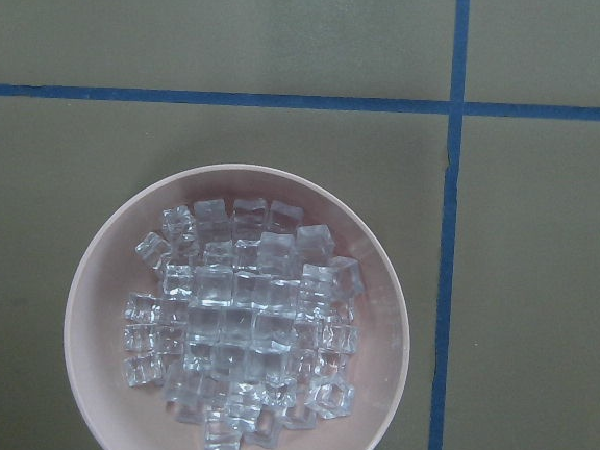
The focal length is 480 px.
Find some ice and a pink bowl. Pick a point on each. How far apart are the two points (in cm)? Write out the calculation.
Ice: pixel (283, 218), depth ≈ 33.3 cm
Pink bowl: pixel (128, 420), depth ≈ 31.5 cm
Difference across the image ≈ 16.7 cm
Depth difference = 33.3 - 31.5 = 1.8 cm
Distance = √(difference across the image² + depth difference²) = √(16.7² + 1.8²) = 16.8 cm
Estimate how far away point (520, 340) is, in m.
0.359
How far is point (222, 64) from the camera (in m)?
0.384
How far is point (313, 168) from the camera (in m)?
0.376
